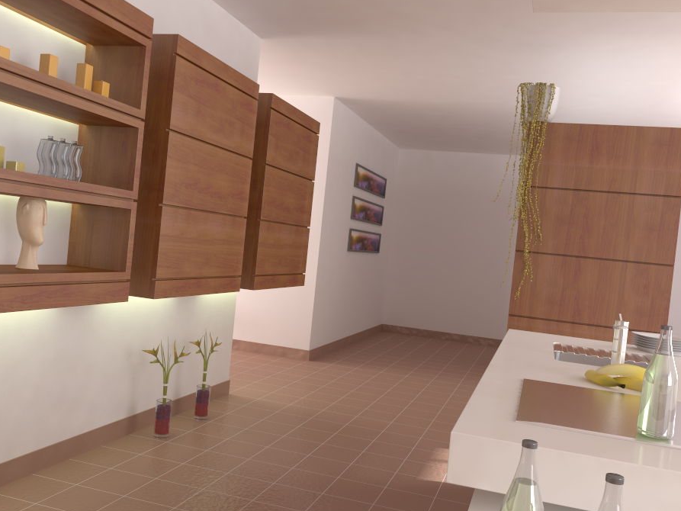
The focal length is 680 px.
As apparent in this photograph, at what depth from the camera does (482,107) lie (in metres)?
6.17

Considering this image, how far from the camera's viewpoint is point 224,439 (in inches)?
146

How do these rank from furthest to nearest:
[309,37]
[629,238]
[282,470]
1. [309,37]
2. [629,238]
3. [282,470]

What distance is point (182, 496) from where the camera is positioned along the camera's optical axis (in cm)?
285

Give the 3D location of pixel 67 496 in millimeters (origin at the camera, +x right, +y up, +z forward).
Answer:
(-1114, -982, 2743)

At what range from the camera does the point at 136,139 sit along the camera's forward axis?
283cm

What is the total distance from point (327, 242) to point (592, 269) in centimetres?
303

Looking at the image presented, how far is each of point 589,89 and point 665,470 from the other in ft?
14.9

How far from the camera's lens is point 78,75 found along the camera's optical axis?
261 centimetres

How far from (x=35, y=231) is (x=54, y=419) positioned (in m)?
1.03

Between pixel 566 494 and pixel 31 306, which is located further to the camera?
pixel 31 306

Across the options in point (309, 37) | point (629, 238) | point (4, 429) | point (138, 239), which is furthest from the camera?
point (309, 37)

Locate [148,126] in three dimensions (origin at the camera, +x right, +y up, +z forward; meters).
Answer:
(-0.88, 0.59, 3.09)

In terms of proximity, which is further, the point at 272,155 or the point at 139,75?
the point at 272,155

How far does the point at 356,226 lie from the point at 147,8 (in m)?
4.37

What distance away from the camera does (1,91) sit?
229cm

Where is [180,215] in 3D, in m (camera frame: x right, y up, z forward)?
(-0.76, 0.19, 3.21)

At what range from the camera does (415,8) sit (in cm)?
383

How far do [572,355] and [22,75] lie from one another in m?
2.25

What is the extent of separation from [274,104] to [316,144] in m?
0.82

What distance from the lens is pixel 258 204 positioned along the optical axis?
4118mm

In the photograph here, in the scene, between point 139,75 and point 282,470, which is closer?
point 139,75

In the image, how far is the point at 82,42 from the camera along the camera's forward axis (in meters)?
2.89
